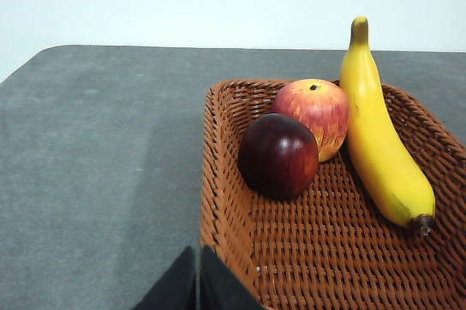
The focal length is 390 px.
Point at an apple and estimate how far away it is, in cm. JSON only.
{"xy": [313, 114], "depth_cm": 33.1}
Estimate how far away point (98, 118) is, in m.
0.461
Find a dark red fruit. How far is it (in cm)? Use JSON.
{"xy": [277, 155], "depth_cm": 29.3}
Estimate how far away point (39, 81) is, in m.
0.563
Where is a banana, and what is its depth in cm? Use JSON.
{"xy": [380, 141], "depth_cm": 32.2}
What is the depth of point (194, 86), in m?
0.554
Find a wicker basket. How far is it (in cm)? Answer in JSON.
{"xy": [329, 283], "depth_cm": 25.1}
